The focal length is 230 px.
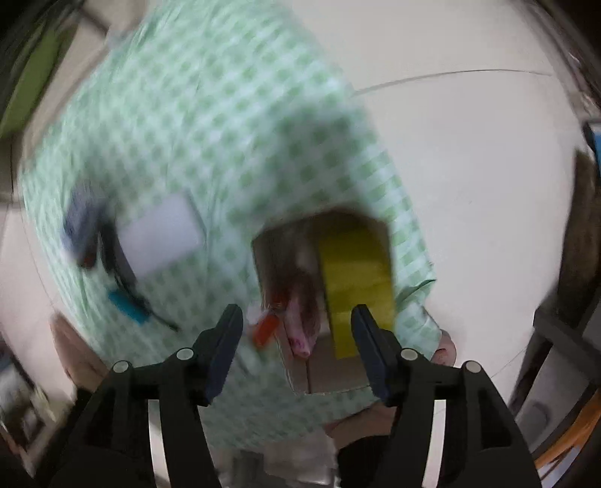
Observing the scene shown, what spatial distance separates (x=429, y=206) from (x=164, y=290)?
1.106 feet

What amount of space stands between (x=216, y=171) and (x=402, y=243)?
21.4 centimetres

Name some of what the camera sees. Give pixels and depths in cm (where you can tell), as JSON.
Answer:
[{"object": "cardboard box", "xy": [300, 368], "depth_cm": 21.8}, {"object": "yellow tape roll", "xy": [357, 285], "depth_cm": 14.9}, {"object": "red pen", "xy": [266, 330]}]

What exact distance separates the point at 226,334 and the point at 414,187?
9.34 inches

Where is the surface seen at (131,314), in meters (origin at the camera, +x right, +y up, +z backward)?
(-0.229, -0.085, -0.255)

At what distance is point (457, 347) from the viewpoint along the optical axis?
0.280 meters

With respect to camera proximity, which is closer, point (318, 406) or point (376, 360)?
point (376, 360)

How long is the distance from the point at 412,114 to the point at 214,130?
0.727 feet

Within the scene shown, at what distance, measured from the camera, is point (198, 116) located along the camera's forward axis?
20.6 cm

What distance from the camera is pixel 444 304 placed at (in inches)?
10.27

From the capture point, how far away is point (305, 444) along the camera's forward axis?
34.2 centimetres

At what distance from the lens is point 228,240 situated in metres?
0.238

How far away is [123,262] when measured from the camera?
0.251 meters

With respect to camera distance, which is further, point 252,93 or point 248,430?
point 248,430

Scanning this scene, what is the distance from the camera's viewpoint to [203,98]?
0.199m

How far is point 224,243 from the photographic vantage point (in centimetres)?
23.9

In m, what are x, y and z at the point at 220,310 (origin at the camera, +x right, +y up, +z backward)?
(-0.091, -0.070, -0.263)
